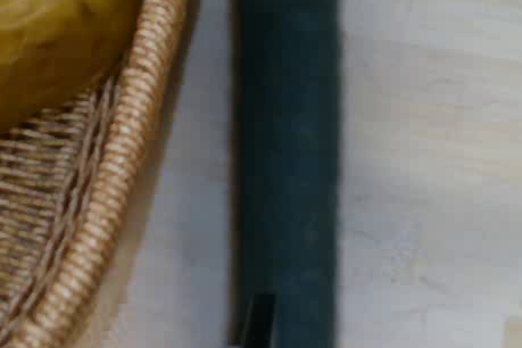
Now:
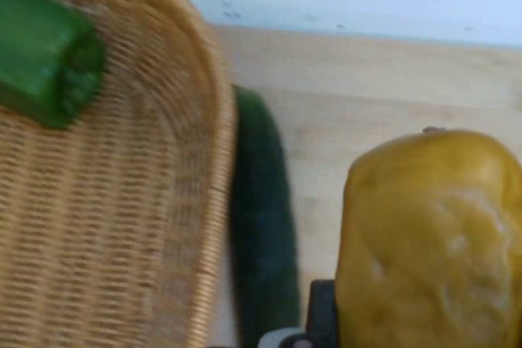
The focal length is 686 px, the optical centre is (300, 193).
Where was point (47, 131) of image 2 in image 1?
out of view
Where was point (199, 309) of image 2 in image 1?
[115, 126]
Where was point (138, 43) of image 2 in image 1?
out of view
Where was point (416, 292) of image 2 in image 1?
out of view
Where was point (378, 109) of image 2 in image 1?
out of view
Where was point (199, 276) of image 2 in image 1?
[122, 71]
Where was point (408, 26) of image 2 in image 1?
out of view
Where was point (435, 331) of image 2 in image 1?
out of view
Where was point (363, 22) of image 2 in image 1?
out of view
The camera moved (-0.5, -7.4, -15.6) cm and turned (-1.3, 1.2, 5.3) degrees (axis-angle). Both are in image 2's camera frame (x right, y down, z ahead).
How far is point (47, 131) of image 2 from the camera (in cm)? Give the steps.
Same point in image 1: out of view, so can't triangulate
Depth ≈ 44.6 cm
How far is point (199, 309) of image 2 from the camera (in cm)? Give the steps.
Same point in image 1: (115, 126)
Lens distortion: small
Without the rotation = (115, 126) rotated by (1.3, -1.2, -5.3) degrees = (93, 128)
Shift in y = 128 - 309 = -181 px
Pixels from centre = 128 - 193 = -65 px
Depth = (focal length · move down - pixels from centre · move ahead) / shift = (686 · (-7.4) - (-65) · (-15.6)) / (-181) = (-5076.4 - 1014) / (-181) = -6090.4 / (-181) = 33.6 cm
